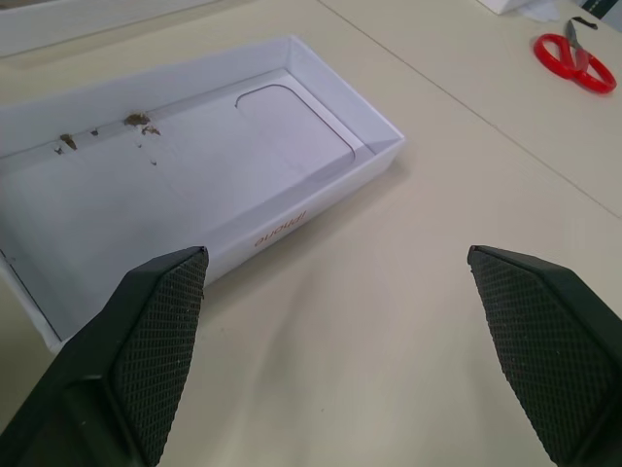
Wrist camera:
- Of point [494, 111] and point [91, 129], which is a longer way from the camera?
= point [494, 111]
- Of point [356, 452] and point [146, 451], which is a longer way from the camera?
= point [356, 452]
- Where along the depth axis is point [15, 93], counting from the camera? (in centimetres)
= 19.2
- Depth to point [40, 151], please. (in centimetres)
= 17.9
